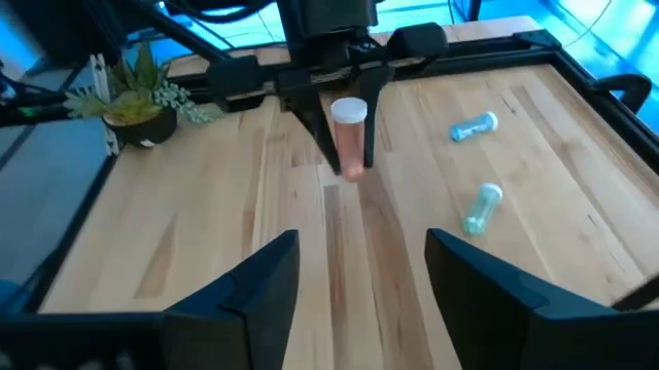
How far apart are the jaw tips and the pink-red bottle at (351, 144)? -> Approximately 15.8 cm.
